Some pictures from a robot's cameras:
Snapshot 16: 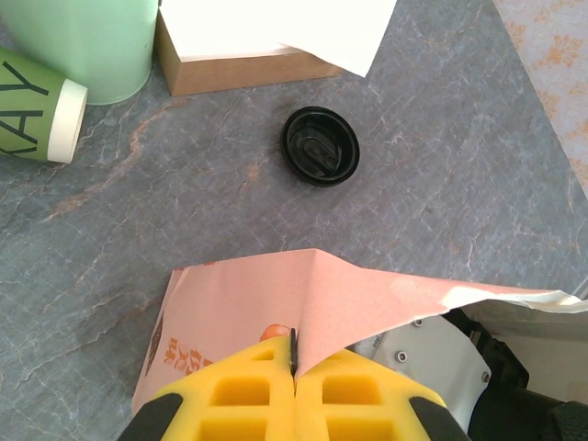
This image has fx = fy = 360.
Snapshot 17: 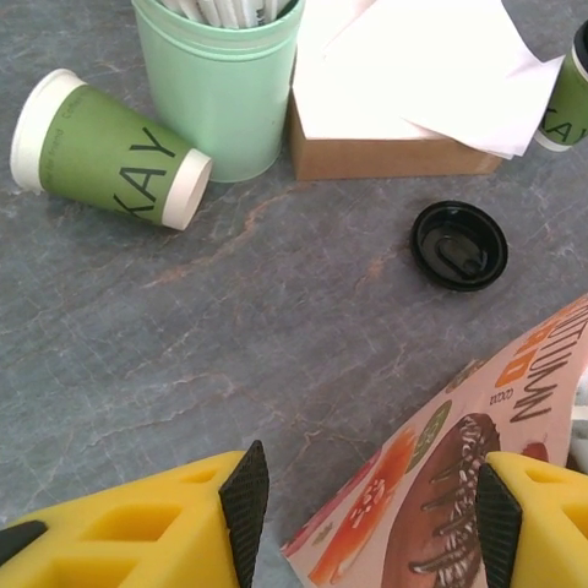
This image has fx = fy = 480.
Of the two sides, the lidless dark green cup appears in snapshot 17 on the left.
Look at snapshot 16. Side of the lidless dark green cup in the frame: left.
